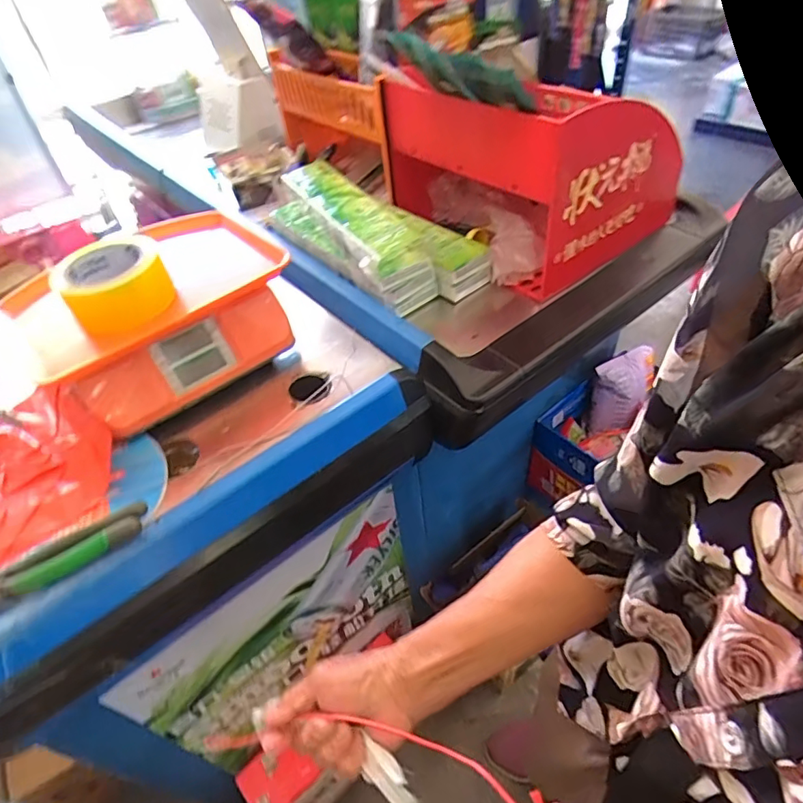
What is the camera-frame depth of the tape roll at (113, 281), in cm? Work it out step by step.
Edges: (51, 289), (155, 243)
Actual size across the view ~ 12.9 cm
Apparent size = sqrt((155 - 51)**2 + (289 - 243)**2) = 114 px
Focal length ~ 520 px
Distance = focal length * actual size / apparent size = 520 * 12.9 / 114 = 58.8 cm
